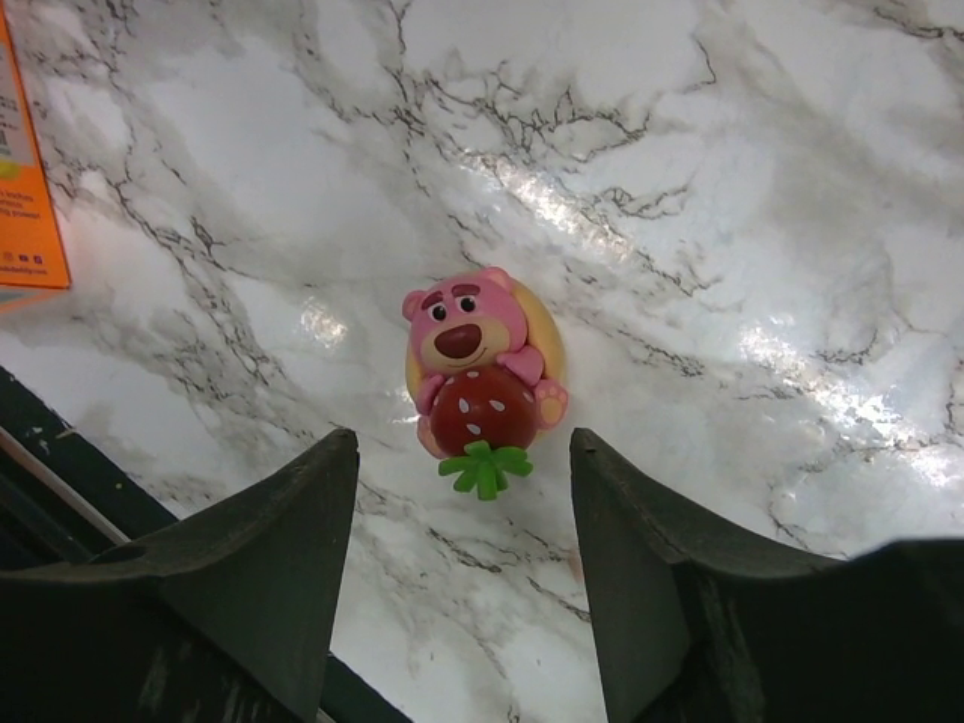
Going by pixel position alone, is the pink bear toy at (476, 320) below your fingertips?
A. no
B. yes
A
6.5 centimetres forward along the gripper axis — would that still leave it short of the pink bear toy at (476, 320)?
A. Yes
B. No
B
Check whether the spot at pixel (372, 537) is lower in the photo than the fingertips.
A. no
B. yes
B
